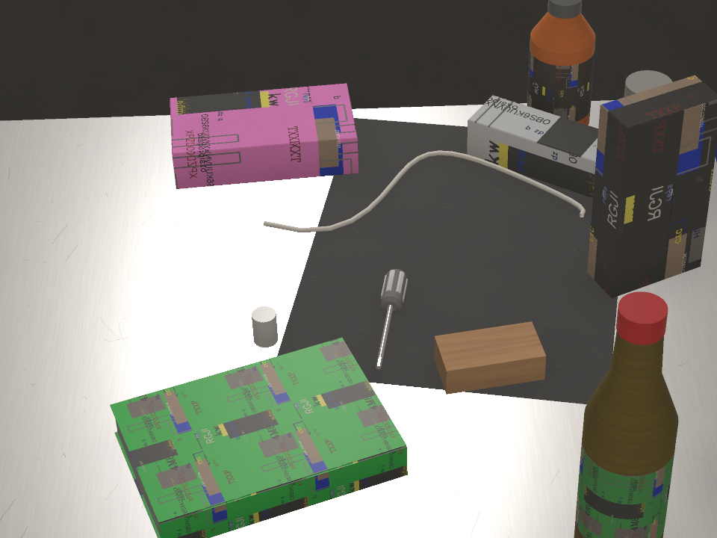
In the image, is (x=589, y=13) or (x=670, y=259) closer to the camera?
(x=670, y=259)

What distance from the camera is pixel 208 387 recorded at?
4.113 ft

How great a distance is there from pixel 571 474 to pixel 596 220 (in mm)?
234

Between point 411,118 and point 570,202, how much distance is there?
19.6 cm

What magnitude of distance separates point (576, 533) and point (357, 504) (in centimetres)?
16.4

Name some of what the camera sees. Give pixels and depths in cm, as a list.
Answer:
- screwdriver (391, 302): 134.9 cm
- cap (264, 326): 131.8 cm

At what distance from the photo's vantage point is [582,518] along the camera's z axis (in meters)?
1.111

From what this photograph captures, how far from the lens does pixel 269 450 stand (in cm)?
120.1

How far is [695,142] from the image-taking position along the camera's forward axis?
51.22 inches

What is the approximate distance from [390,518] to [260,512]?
0.094 metres

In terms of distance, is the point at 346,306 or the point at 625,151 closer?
the point at 625,151

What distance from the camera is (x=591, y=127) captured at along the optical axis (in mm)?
1485

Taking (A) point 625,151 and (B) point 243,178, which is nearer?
(A) point 625,151

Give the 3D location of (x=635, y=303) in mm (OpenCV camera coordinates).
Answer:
(168, 21, 1010)

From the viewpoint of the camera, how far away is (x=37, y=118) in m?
1.985

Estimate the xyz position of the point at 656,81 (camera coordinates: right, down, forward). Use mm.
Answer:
(277, -173, 1538)

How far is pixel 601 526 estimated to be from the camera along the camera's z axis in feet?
3.595

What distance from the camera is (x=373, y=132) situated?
5.115 feet
